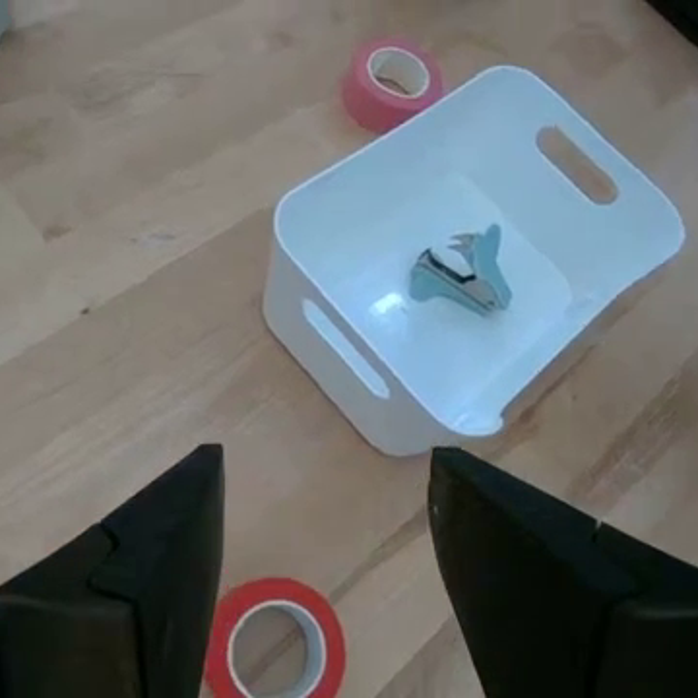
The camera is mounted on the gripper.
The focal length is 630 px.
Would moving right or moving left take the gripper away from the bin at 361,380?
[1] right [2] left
2

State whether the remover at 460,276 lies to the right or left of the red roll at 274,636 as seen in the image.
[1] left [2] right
2

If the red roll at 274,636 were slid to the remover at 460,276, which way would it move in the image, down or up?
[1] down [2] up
2

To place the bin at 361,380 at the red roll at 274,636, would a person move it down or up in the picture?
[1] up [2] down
2

